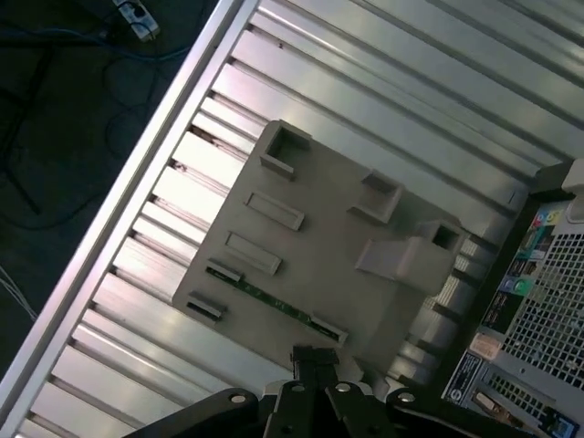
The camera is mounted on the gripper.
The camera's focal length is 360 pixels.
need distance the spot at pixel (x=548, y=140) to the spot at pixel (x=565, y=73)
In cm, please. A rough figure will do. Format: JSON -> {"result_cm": 7}
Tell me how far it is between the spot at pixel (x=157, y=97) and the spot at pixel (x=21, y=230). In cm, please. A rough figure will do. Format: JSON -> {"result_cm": 62}
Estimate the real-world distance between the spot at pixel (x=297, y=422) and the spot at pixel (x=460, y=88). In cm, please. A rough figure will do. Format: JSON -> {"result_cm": 37}
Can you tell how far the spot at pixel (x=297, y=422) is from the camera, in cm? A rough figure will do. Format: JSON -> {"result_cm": 9}
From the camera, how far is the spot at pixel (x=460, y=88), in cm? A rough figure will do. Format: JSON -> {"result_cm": 37}
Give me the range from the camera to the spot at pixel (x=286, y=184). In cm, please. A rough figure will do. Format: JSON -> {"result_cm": 35}
